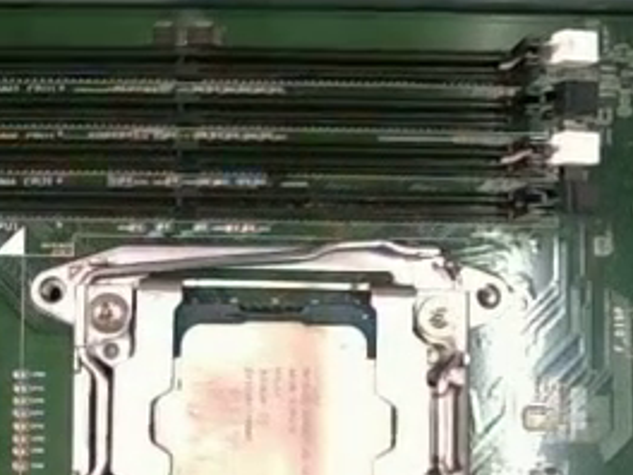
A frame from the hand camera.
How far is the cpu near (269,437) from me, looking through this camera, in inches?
Maybe 8 in.
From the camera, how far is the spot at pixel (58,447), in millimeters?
The depth is 197 mm.
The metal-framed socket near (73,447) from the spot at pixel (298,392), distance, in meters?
Around 0.05 m, point to point.
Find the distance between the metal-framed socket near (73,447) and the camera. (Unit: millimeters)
197 mm from the camera.
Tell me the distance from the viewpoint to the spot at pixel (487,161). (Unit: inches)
It's 9 in away.
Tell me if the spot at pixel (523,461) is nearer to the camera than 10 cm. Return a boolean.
False
